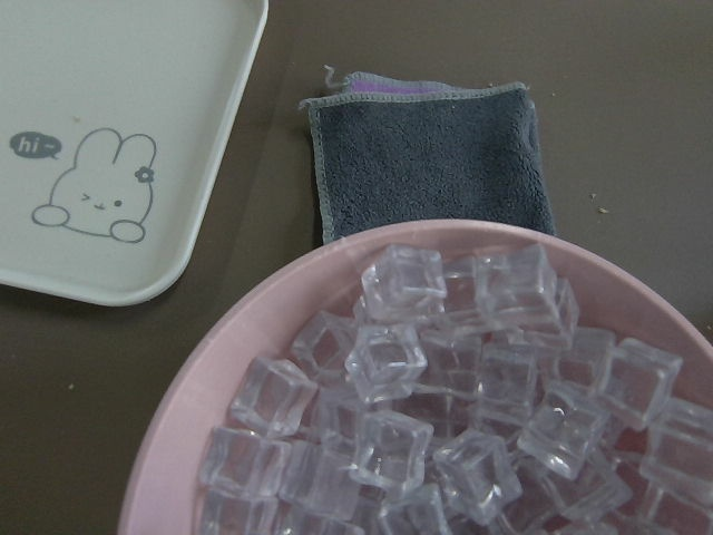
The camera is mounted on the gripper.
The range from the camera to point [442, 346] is 7.6 inches.
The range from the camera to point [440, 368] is 7.7 inches.
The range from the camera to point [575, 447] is 7.3 inches.
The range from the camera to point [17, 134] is 11.3 inches.
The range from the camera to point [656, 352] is 6.9 inches.
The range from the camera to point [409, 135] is 11.4 inches.
